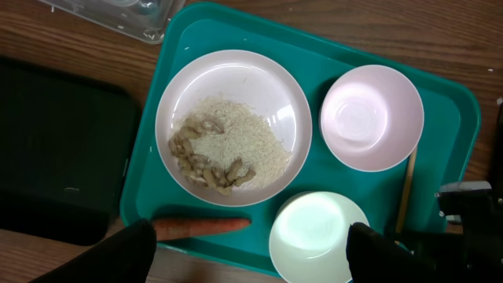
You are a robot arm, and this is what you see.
Seen from the wrist camera, should the robot steer its gripper right or left to retreat from the carrot?
(a) left (b) right
Answer:
(b)
Would a gripper nudging the white bowl at (372, 112) straight to the image's closest side edge push it left or right?
(a) left (b) right
Answer:
(b)
To measure how far the carrot is from the gripper, holding the tape's zero end at the gripper, which way would the tape run as seen from the camera, left or right?
(a) right (b) left
Answer:
(b)
Which way does the white bowl at (372, 112) travel if it's shoved outward, away from the photo's middle, left or right?
(a) right (b) left
Answer:
(a)
